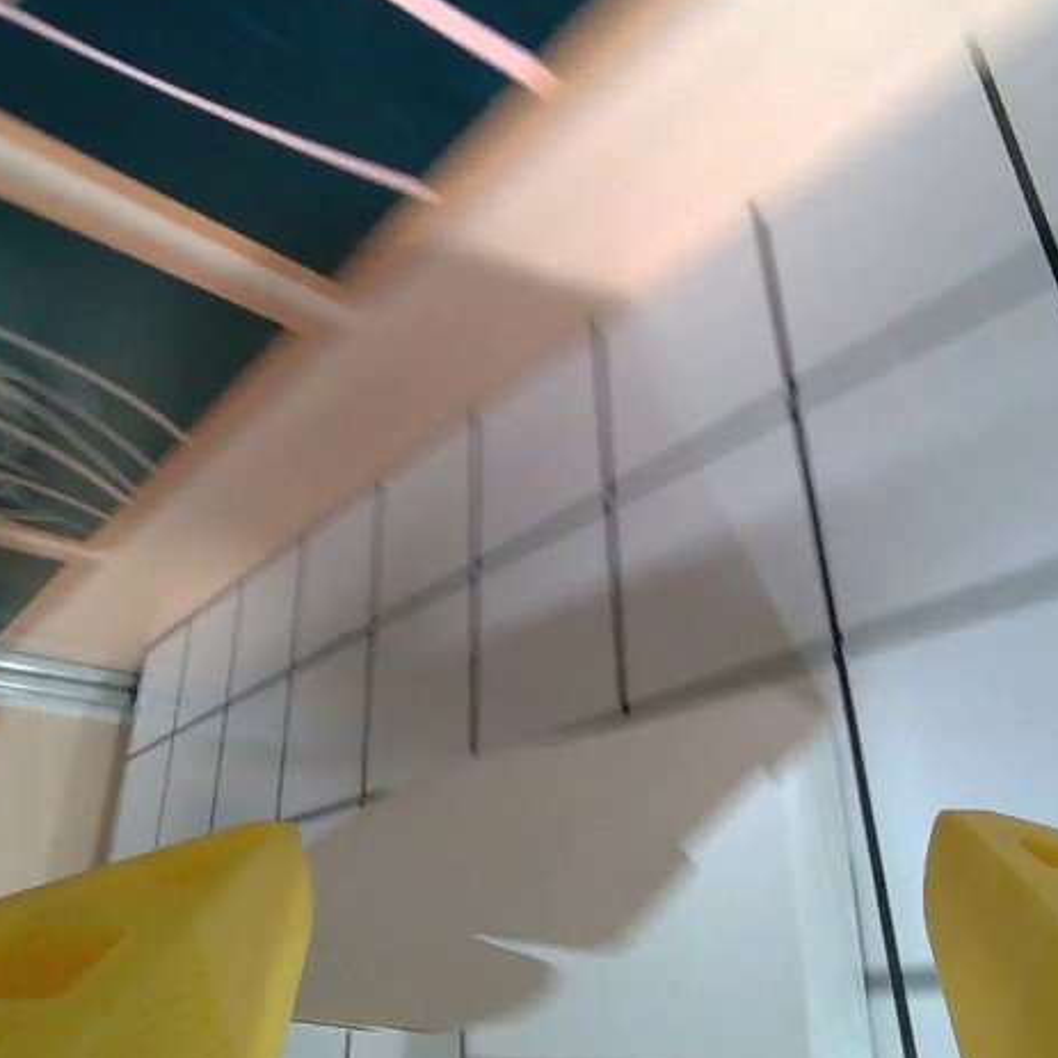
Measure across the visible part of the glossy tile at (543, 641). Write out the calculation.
Actual span ≈ 8.6 cm
Edge pixels: (537, 551), (549, 729)
Apparent span = √((549 - 537)² + (729 - 551)²) = 178 px
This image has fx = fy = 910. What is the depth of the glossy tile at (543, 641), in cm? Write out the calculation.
Distance = focal length · actual span / apparent span = 910 · 8.6 / 178 = 44.0 cm
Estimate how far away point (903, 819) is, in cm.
26.8
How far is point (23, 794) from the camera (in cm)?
81.2
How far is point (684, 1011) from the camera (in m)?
0.304
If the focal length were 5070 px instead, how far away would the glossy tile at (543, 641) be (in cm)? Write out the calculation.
Distance = focal length · actual span / apparent span = 5070 · 8.6 / 178 = 245.0 cm
